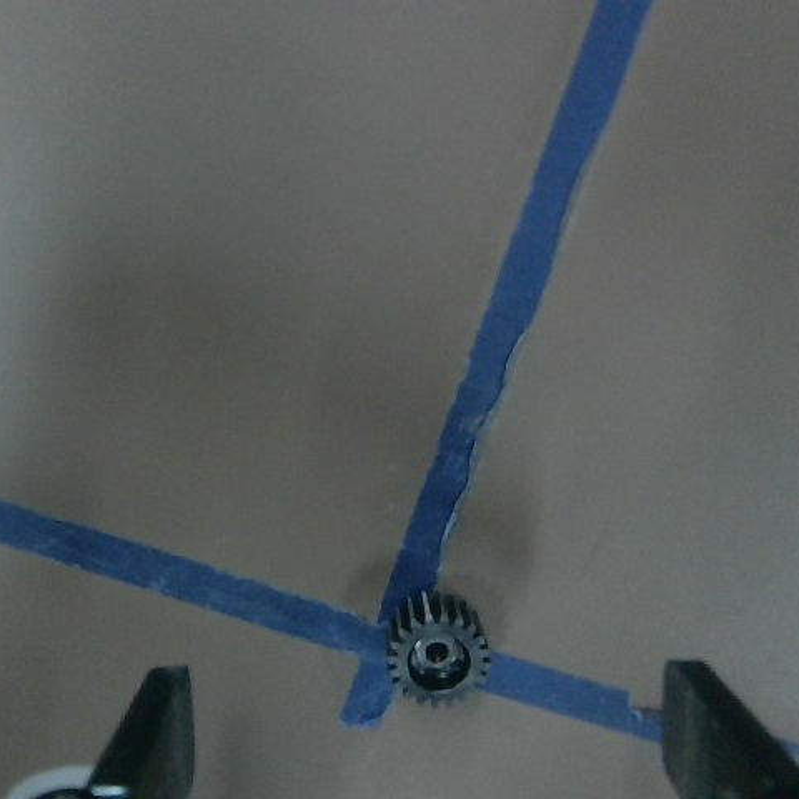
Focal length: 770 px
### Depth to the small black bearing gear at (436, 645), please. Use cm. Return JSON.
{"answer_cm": 17}

